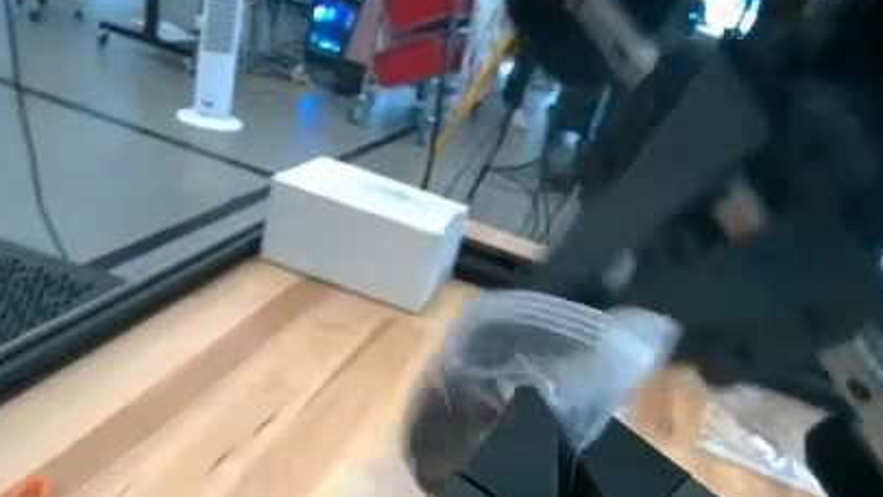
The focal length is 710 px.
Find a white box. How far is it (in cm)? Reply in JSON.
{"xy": [365, 234], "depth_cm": 61.0}
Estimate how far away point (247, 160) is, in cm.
294.5
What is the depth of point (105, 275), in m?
0.828
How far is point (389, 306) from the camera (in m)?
0.629
